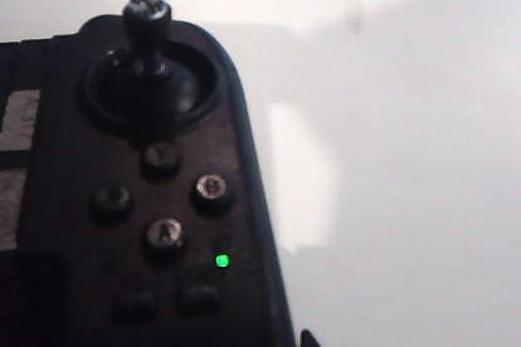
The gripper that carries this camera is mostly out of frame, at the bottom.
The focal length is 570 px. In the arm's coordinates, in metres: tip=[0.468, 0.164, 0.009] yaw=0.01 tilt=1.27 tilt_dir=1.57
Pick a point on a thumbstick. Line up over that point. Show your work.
Thumbstick: at (147, 14)
Spot straight below the gripper: (175, 336)
Offset right in the picture ≈ -0.009 m
Offset up in the picture ≈ 0.048 m
Picture right, in the arm's axes = (cos(yaw), sin(yaw)) = (cos(0.01), sin(0.01)) = (1.000, 0.010)
Picture up, in the arm's axes = (-sin(yaw), cos(yaw)) = (-0.010, 1.000)
Move = offset right × picture right + offset up × picture up = -0.009 × (1.000, 0.010) + 0.048 × (-0.010, 1.000) = (-0.009, 0.048) m
New position = tip + move = (0.468, 0.164) + (-0.009, 0.048) = (0.459, 0.212) m
Distance to move = √((-0.009)² + 0.048²) = 0.049 m
Lined up before the move (within 0.02 m)? 0.049 ≥ 0.02, so no
